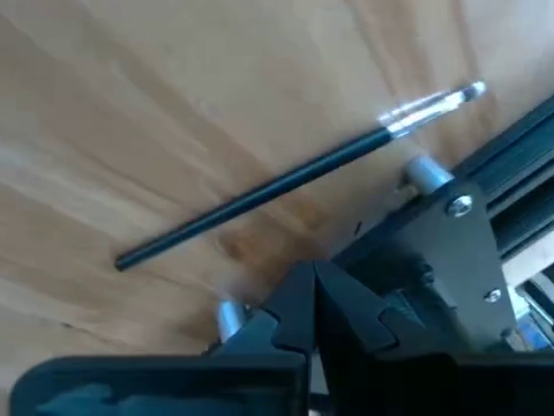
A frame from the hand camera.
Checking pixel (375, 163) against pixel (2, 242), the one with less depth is pixel (2, 242).
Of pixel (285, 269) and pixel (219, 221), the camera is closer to pixel (219, 221).
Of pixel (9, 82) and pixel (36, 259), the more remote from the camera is pixel (36, 259).
